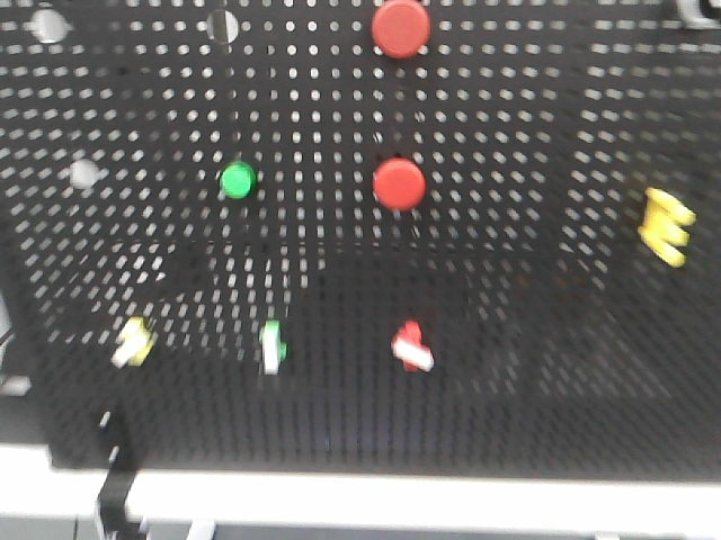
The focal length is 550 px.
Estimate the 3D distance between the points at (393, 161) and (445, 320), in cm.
15.4
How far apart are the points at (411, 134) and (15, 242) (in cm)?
35.5
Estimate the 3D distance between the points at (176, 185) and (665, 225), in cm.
38.5
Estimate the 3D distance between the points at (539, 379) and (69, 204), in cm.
45.0
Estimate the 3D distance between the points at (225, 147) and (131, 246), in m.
0.128
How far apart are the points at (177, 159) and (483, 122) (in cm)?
24.2
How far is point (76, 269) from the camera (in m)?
0.496
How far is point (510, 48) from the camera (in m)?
0.401
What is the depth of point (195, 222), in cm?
46.2
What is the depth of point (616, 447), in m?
0.559
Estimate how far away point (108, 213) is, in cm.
46.8
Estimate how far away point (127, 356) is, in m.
0.517
